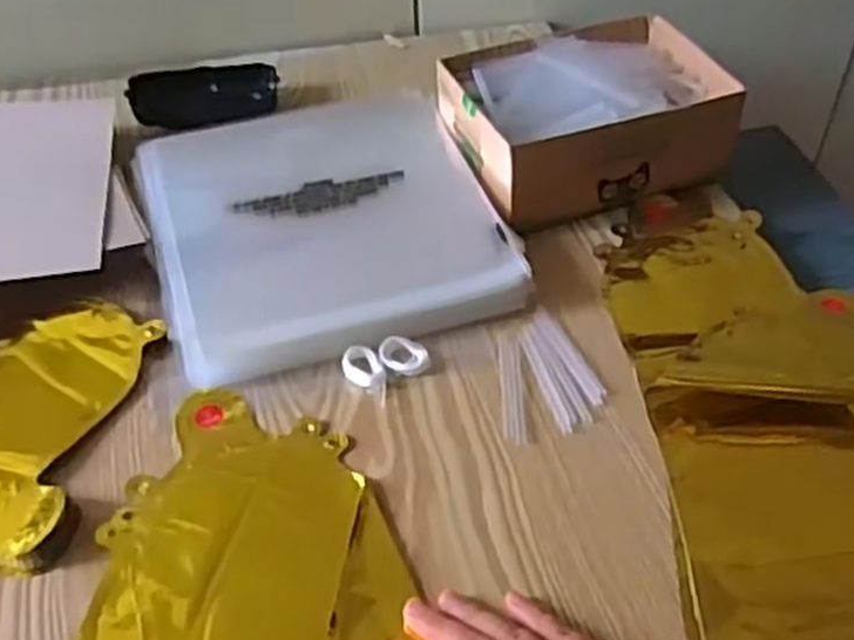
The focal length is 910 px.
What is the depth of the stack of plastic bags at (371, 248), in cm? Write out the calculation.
Endpoints: (169, 328), (521, 240)
Physical size ~ 24.1 cm
Apparent size = sqrt((521 - 169)**2 + (328 - 240)**2) = 363 px
Distance = focal length * physical size / apparent size = 910 * 24.1 / 363 = 60.4 cm
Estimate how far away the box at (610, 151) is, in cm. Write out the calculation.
Endpoints: (460, 149), (744, 85)
Physical size ~ 20.9 cm
Apparent size = sqrt((744 - 460)**2 + (149 - 85)**2) = 291 px
Distance = focal length * physical size / apparent size = 910 * 20.9 / 291 = 65.4 cm
